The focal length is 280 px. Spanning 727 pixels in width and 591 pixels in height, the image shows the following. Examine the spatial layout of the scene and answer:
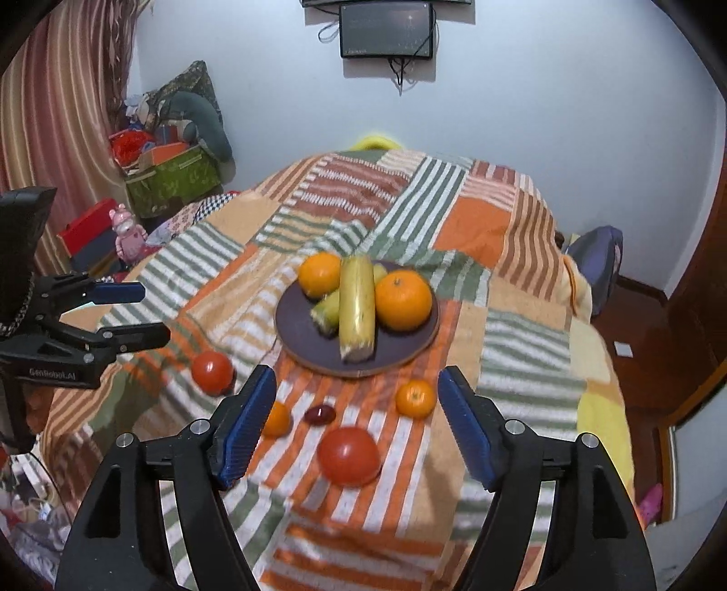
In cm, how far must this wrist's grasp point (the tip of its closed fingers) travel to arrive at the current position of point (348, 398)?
13.2

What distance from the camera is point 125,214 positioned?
0.700m

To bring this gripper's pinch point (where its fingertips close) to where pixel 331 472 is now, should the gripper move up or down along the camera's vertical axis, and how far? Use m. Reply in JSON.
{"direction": "down", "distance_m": 0.084}

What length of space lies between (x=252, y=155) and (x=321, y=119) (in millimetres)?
476

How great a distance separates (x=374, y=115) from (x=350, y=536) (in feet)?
4.594

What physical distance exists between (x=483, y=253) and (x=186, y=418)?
0.451 metres

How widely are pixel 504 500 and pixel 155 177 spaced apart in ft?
5.318

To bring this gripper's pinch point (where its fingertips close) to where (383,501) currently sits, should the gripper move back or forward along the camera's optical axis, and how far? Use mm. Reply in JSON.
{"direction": "forward", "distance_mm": 40}

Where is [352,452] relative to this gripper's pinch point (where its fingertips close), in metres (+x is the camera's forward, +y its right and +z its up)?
(0.046, -0.003, -0.068)

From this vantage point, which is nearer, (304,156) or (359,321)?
(359,321)

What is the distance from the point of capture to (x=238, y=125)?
1259 millimetres

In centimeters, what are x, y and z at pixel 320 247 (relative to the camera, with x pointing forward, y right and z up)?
(40.7, -5.1, 7.8)

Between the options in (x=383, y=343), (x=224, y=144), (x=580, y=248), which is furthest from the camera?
(x=224, y=144)

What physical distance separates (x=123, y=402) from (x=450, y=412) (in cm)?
32.5

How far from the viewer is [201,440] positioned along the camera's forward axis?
0.065m

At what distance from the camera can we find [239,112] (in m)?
1.199

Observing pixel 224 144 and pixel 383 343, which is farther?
pixel 224 144

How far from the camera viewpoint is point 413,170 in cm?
55.1

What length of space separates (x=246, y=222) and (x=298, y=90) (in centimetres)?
106.1

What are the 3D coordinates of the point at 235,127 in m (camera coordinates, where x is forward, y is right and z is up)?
(1.273, -0.682, 0.986)

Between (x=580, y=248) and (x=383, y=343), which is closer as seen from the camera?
(x=383, y=343)

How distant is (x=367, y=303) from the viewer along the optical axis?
278mm

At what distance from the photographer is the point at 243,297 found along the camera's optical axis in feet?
1.254

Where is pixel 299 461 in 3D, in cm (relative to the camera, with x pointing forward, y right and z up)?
(20.4, -4.6, -13.3)

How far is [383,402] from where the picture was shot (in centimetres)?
24.7

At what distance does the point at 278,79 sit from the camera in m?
1.043

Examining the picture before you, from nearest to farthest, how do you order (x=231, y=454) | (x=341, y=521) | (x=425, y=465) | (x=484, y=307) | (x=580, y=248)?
(x=231, y=454) < (x=341, y=521) < (x=425, y=465) < (x=484, y=307) < (x=580, y=248)
